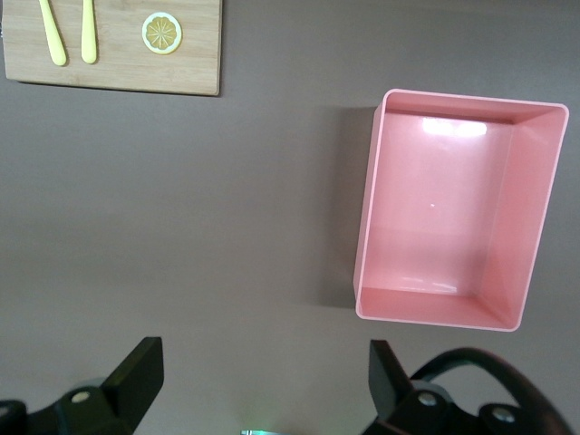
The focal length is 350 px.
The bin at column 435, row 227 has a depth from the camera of 23.0 in.
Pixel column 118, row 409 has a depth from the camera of 4.4 in.
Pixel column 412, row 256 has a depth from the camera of 23.4 in.
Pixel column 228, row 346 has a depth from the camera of 25.0 in.
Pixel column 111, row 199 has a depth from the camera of 23.1 in.
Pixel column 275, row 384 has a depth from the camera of 25.5 in.
